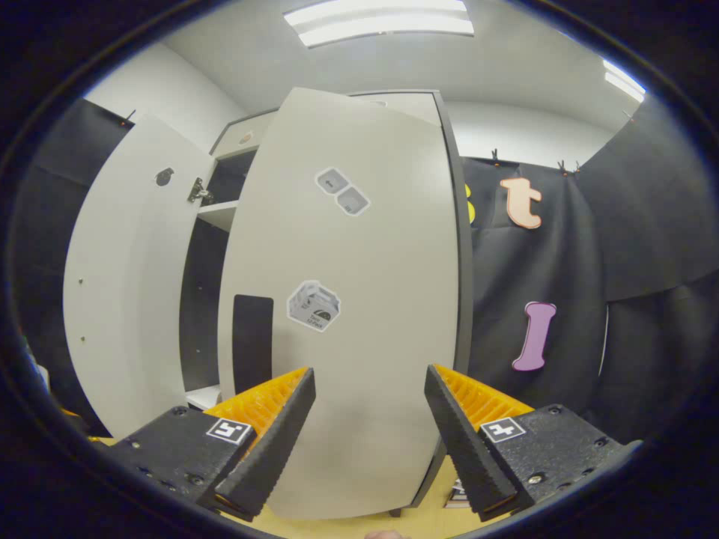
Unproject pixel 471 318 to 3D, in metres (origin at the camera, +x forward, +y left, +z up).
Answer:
(0.254, -0.131, -0.065)

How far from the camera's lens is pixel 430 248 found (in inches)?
10.42

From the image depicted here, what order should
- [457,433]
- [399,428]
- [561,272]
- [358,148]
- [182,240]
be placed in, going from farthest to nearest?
[561,272]
[182,240]
[358,148]
[399,428]
[457,433]

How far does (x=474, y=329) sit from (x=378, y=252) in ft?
1.988

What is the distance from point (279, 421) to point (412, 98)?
1.847ft

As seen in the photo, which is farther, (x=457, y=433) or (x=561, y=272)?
(x=561, y=272)

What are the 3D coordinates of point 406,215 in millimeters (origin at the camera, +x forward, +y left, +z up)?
(266, -54, 71)

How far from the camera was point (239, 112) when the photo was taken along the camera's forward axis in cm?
150.6

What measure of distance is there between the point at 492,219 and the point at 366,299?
0.741m

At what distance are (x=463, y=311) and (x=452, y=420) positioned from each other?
189 millimetres

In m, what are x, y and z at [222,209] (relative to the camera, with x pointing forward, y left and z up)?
(0.398, 0.267, 0.134)

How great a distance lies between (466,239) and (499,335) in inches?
23.08

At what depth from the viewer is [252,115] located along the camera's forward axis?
44.3 cm

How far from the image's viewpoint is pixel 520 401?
0.588m

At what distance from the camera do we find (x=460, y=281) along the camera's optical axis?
0.260 meters

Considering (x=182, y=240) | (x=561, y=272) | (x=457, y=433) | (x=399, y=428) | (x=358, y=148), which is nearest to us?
(x=457, y=433)

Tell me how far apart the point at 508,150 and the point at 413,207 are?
3.366 ft

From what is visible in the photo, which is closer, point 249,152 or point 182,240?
point 182,240

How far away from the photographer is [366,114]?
27.9 cm

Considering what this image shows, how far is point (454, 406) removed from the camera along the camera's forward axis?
0.288ft

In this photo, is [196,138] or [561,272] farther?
[196,138]

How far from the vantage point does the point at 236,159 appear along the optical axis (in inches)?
17.75

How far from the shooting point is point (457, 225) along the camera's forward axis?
27.5cm
